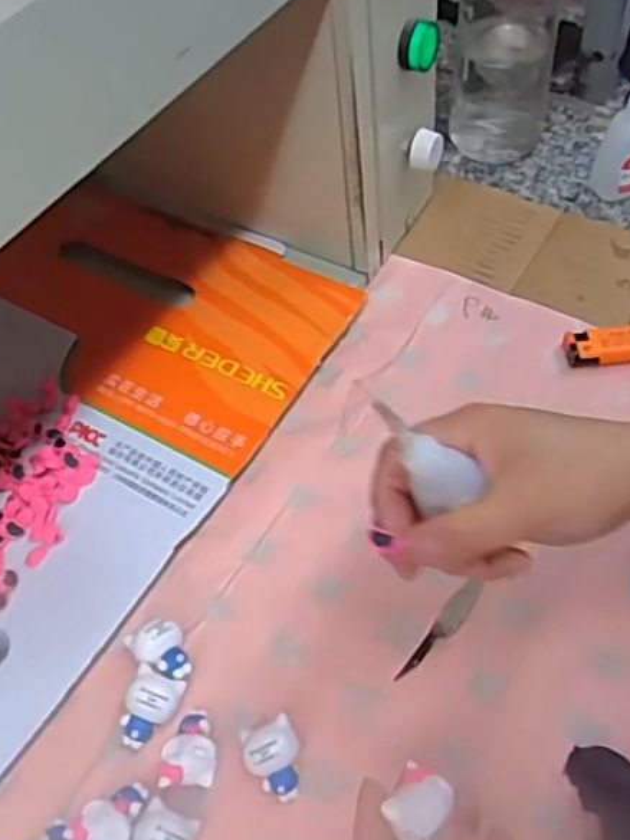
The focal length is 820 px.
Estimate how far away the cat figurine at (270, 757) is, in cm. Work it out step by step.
Edge pixels: (281, 713), (281, 803)
Real size ≈ 4.1 cm
Size in the image = 803 − 713 = 90 px
Distance from the camera = focal length × real size / size in the image = 820 × 4.1 / 90 = 37.4 cm
